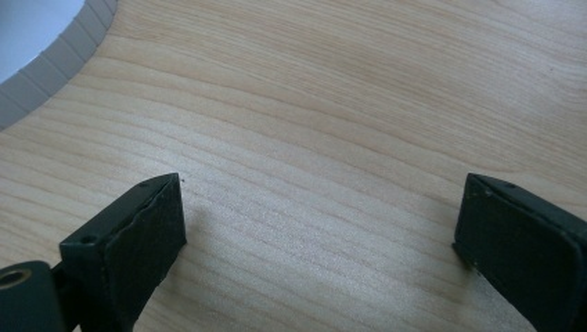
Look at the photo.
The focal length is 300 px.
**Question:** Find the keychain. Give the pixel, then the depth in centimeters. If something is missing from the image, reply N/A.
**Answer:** N/A

